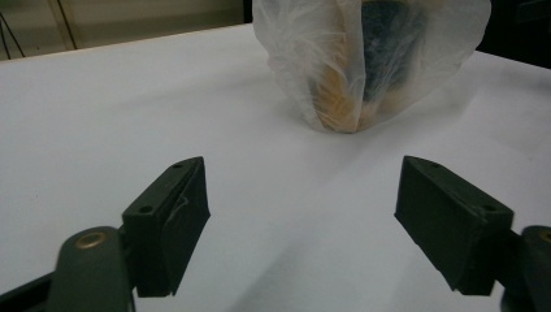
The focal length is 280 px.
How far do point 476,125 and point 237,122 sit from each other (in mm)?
253

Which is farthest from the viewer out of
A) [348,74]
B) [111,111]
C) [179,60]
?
[179,60]

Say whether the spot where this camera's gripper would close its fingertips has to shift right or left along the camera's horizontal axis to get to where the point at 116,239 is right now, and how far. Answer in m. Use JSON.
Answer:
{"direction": "left", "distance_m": 0.046}

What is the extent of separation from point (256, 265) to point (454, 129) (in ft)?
0.825

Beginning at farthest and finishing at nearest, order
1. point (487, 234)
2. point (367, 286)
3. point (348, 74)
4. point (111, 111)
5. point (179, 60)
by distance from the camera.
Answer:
1. point (179, 60)
2. point (111, 111)
3. point (348, 74)
4. point (367, 286)
5. point (487, 234)

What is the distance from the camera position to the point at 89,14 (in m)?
1.292

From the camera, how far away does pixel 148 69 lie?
13.33 inches

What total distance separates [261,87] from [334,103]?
4.36 inches

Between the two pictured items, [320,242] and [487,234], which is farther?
[320,242]

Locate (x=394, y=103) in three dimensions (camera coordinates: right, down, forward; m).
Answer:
(0.120, -0.054, 0.285)

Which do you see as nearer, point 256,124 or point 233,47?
point 256,124

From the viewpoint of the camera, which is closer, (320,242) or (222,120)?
(320,242)

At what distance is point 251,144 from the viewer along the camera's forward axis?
0.244 m

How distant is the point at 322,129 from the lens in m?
0.269

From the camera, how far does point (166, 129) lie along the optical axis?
0.828 feet

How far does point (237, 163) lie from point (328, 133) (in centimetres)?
9.4

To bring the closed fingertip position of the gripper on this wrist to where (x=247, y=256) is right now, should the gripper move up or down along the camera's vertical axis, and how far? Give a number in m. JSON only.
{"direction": "down", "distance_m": 0.050}

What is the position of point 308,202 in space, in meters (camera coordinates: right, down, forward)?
(0.023, 0.032, 0.197)

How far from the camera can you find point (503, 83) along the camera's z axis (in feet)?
1.305

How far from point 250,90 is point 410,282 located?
9.52 inches

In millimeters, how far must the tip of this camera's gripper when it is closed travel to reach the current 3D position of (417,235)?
47

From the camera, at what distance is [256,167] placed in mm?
223

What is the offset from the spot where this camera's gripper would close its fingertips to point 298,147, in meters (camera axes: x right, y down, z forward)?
(0.010, -0.015, 0.132)

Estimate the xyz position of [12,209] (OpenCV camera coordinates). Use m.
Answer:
(-0.164, 0.034, 0.175)

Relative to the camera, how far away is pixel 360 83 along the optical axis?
226 mm

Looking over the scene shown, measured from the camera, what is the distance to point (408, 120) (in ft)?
0.970
